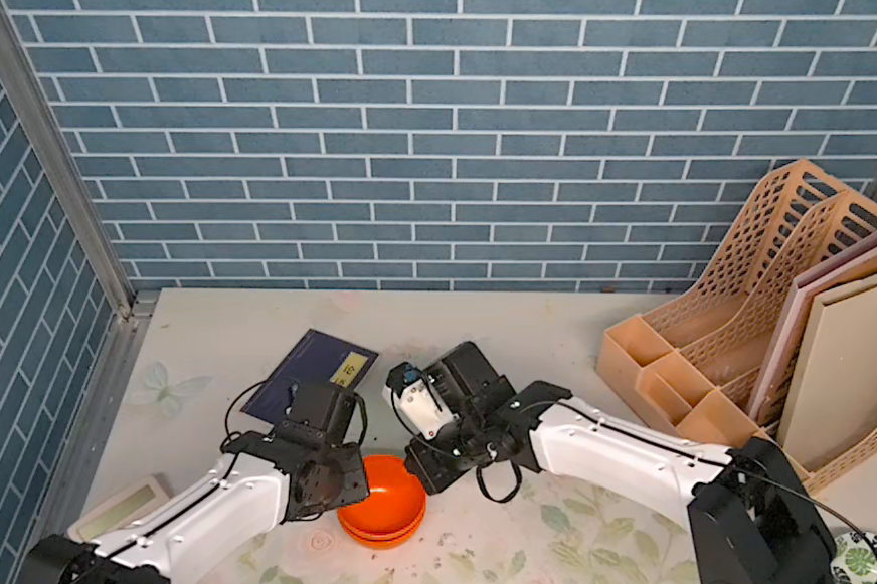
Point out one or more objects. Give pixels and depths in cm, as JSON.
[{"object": "beige folder front", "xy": [867, 342], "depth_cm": 96.5}, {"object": "dark blue book", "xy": [316, 356], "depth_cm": 114.4}, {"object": "orange plastic file rack", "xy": [695, 359], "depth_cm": 110.2}, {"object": "pink folder behind", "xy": [769, 394], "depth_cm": 94.0}]
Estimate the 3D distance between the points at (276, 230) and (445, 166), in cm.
29.4
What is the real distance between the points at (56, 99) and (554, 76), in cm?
66.5
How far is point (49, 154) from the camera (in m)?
1.029
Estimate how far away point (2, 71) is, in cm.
93.0
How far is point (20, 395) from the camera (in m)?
0.984
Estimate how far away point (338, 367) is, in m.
1.122
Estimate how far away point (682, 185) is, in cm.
110.7
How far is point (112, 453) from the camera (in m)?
1.046
